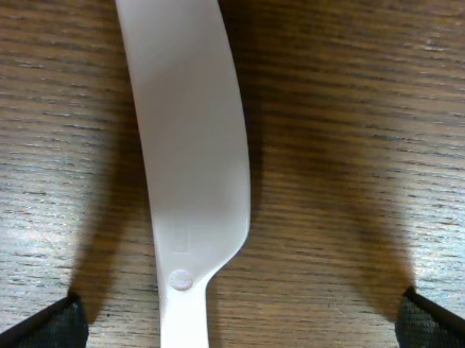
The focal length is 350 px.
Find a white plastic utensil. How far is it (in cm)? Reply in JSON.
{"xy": [181, 63], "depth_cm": 6.5}
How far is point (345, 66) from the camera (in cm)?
6.6
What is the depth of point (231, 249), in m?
0.083
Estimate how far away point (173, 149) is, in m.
0.073
